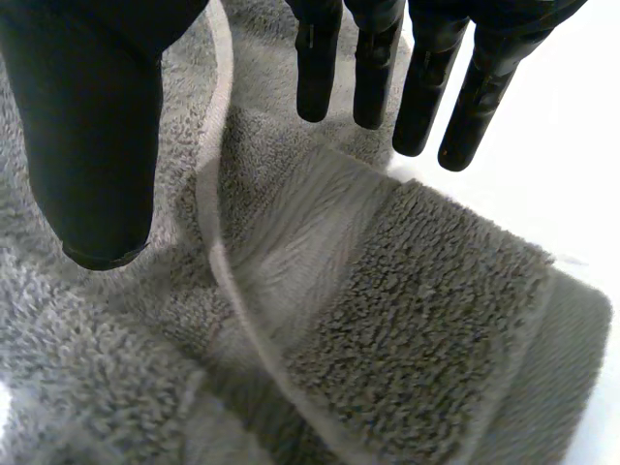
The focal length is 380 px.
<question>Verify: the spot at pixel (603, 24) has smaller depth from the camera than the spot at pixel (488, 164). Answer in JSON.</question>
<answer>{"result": false}</answer>
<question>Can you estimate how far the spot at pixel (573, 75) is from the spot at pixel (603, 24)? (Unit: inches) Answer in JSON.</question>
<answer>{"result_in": 4.6}</answer>
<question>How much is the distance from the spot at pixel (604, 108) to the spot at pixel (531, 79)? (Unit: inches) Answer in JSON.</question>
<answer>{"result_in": 2.1}</answer>
